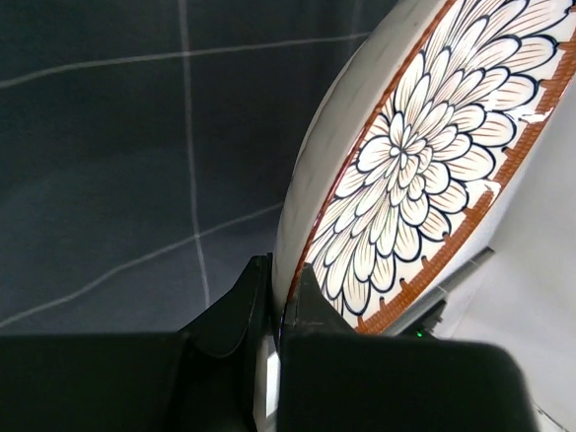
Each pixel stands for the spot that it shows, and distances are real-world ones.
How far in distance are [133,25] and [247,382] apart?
121mm

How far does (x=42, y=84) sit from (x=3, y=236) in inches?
2.11

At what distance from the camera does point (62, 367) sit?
0.108 feet

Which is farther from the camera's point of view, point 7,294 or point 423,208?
point 423,208

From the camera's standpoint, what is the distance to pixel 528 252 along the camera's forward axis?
71.0cm

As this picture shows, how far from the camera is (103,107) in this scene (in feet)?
0.445

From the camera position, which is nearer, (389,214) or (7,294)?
(7,294)

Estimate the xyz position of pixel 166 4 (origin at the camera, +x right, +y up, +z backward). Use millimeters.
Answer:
(-42, 73, -134)

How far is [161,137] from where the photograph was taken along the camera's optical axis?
0.516 ft

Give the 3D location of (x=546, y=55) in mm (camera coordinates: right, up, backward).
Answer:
(126, 78, -185)

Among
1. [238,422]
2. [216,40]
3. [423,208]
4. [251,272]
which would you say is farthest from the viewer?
[423,208]

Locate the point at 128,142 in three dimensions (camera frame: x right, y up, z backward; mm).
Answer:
(-60, 28, -148)

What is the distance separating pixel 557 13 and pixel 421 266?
14.0cm

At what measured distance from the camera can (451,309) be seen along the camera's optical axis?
72.8 centimetres

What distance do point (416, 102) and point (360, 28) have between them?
65mm

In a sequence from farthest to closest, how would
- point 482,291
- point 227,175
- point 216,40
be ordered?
point 482,291 → point 227,175 → point 216,40

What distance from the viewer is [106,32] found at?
4.96 inches

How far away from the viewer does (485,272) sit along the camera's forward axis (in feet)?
2.537

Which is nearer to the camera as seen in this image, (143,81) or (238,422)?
(238,422)

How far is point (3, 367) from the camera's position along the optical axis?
0.033 m

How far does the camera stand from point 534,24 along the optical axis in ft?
0.567

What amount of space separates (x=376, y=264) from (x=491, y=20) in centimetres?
12.6

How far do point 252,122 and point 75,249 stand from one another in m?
0.094
